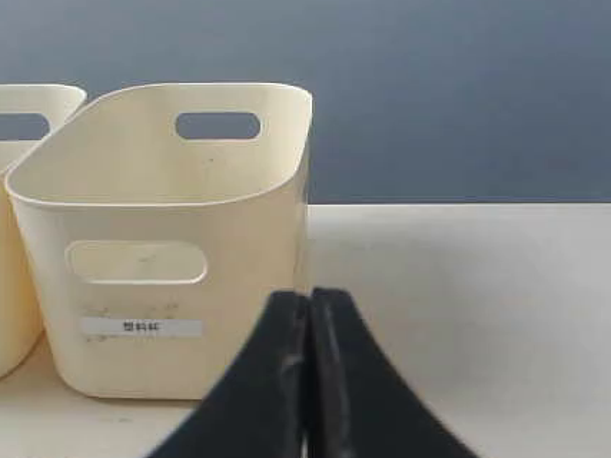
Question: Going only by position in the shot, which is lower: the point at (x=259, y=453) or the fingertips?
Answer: The point at (x=259, y=453)

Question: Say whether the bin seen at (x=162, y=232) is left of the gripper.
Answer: Yes

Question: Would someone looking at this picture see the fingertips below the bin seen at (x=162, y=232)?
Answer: Yes

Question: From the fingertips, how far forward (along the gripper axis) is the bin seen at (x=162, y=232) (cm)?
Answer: Approx. 24.5 cm

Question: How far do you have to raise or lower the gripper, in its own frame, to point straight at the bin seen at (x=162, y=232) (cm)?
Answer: Down 10.4 cm

